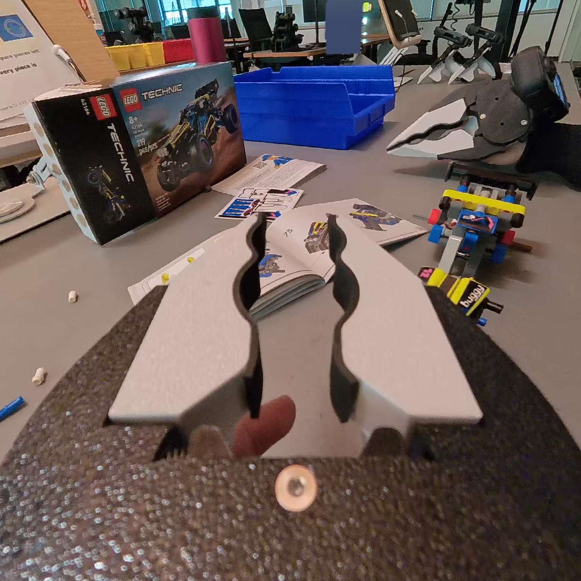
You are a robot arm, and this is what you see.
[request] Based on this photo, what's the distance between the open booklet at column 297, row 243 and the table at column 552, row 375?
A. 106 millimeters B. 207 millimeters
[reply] B
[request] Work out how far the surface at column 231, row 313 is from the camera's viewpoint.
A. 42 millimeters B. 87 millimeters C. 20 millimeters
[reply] B
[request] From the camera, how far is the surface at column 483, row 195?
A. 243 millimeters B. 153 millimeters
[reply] A
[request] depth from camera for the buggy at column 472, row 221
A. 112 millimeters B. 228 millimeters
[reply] B
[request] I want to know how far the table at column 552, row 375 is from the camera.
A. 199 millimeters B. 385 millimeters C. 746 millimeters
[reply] A
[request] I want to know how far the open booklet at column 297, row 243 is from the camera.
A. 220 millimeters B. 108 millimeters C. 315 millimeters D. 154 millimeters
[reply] C
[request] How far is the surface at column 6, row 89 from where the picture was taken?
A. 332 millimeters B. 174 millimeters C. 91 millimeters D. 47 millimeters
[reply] A
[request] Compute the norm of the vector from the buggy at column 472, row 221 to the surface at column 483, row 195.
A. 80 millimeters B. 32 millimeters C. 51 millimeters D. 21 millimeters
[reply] B
